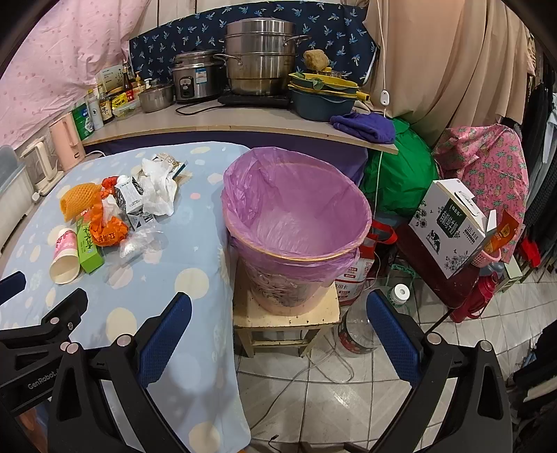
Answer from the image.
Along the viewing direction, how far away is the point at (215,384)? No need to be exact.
Looks like 0.20 m.
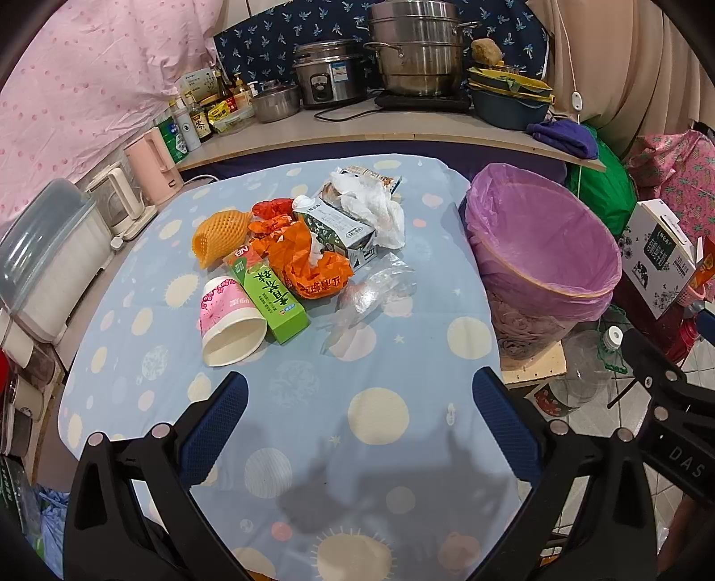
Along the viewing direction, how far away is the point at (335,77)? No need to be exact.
Looks like 0.71 m.
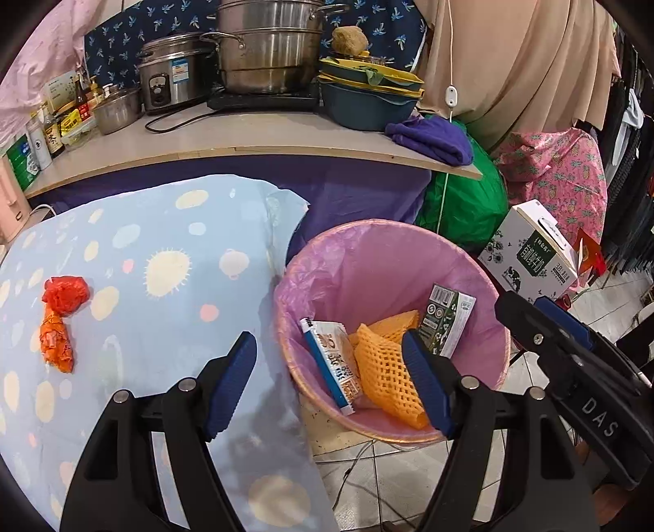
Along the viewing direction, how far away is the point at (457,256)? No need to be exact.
Looks like 0.28 m.
